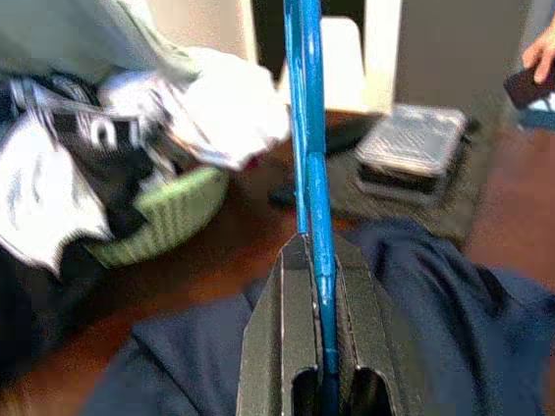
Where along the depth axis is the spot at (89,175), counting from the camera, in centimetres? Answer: I'd estimate 29 centimetres.
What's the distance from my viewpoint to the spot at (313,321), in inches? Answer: 3 inches.
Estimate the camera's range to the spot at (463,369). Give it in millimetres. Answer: Roughly 197 millimetres from the viewpoint.
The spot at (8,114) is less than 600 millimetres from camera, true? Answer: Yes
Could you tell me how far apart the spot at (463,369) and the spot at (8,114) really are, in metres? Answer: Around 0.34 metres, point to point.
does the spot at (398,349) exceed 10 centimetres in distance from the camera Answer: No
